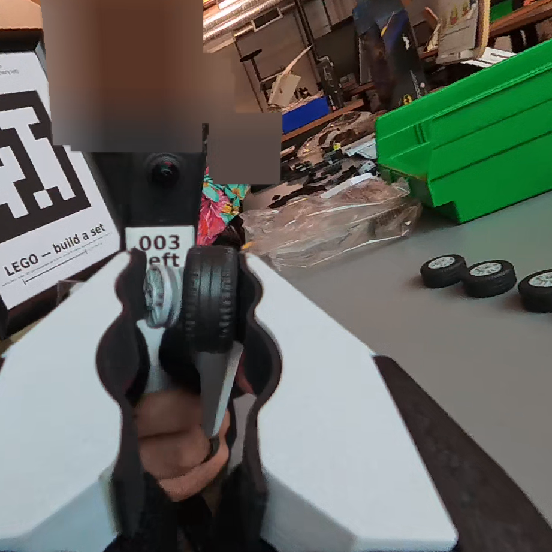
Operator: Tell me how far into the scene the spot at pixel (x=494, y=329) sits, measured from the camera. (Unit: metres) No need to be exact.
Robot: 0.30 metres
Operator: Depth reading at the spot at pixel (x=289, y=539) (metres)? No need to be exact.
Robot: 0.07 metres
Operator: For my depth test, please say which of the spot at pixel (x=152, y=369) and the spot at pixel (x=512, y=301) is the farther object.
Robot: the spot at pixel (x=512, y=301)
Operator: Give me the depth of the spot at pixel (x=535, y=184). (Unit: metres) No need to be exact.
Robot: 0.47 metres
